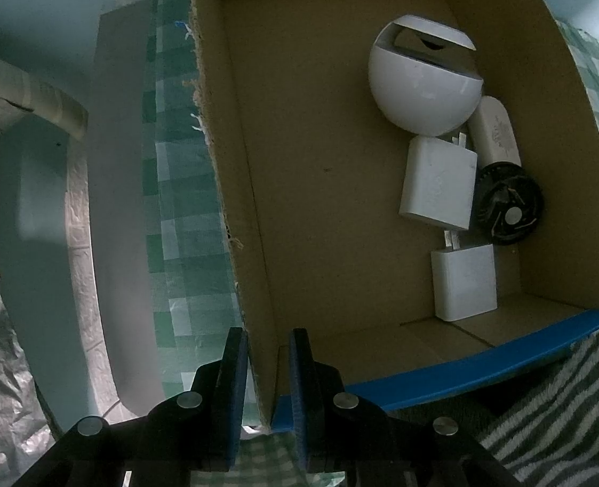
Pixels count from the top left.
Operator: From where the camera stands, is the cardboard box located at (320, 192) or the spot at pixel (82, 276) closer?
(A) the spot at pixel (82, 276)
(B) the cardboard box located at (320, 192)
Robot: B
Operator: What distance separates the spot at pixel (95, 248) from the camera?
(A) 14 centimetres
(B) 8 centimetres
(C) 37 centimetres
(D) 23 centimetres
Robot: D
Operator: So how far away from us is the spot at pixel (471, 165) in this picture?
(A) 31 centimetres
(B) 21 centimetres
Robot: B
